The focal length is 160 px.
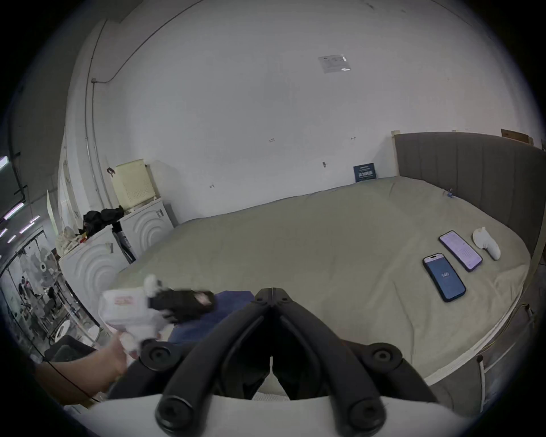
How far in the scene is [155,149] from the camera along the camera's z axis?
4.310 ft

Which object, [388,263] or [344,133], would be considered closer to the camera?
[388,263]

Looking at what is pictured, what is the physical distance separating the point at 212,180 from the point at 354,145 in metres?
1.211

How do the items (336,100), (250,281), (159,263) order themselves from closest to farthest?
(250,281) → (159,263) → (336,100)

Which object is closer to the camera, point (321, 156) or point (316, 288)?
point (316, 288)

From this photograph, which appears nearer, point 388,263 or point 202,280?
point 388,263

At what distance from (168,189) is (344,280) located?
1790mm

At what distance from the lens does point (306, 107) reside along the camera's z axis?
0.995 meters

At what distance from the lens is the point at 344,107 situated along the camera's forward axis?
936mm

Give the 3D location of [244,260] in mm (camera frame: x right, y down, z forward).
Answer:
(-107, 154, 577)

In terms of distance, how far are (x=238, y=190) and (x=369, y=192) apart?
1.006 metres

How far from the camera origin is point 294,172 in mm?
1209

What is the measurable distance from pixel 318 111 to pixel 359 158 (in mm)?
468

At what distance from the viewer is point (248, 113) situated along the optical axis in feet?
3.531

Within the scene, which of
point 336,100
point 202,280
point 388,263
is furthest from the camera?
point 336,100

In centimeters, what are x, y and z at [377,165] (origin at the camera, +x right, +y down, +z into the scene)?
(81.6, -41.6, 105.6)

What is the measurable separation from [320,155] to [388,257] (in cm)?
95.5

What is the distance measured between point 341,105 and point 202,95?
1.141 metres

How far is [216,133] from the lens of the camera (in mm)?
1175

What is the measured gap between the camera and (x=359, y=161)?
1.079 m

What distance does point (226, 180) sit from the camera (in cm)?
133.1

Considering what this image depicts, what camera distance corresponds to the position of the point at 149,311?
0.627 feet

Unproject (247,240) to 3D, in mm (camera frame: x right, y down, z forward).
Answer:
(-116, 98, 731)
